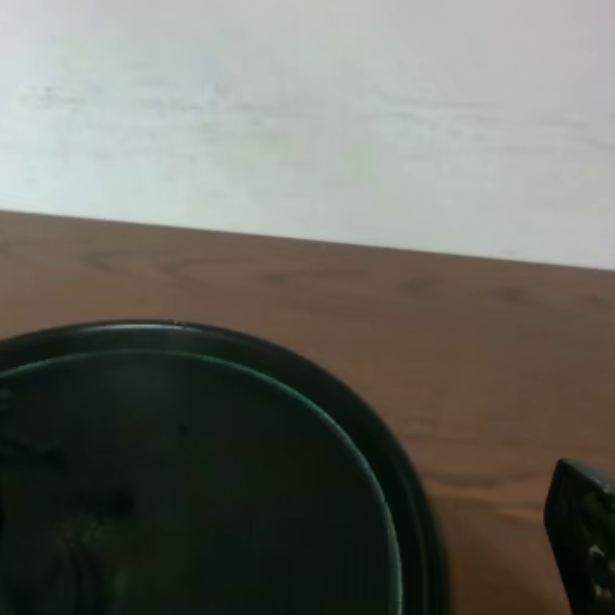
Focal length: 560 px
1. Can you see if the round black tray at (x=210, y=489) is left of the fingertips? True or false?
true
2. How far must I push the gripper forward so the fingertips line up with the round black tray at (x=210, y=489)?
166mm
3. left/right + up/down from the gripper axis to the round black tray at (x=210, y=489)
left by 31mm / down by 150mm
